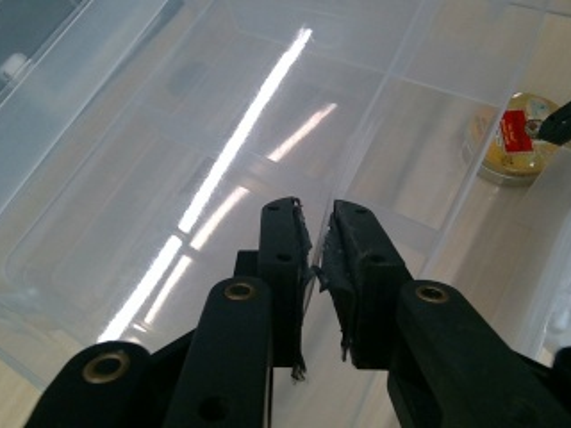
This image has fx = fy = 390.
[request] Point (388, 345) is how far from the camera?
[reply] ~8.2 cm
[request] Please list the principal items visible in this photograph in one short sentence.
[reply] The photograph shows a black gripper, clear containers, and a round gold tin with a red label on a light surface.
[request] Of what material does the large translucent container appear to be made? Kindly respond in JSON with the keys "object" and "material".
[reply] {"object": "large translucent container", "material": "plastic"}
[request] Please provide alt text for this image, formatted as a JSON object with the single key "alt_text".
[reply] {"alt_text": "A black two-fingered gripper above a clear container with bright streaks of reflected light, with a round gold and red item to the right."}
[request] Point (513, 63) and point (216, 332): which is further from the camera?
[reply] Point (513, 63)
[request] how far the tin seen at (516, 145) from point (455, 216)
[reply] ~6.6 cm
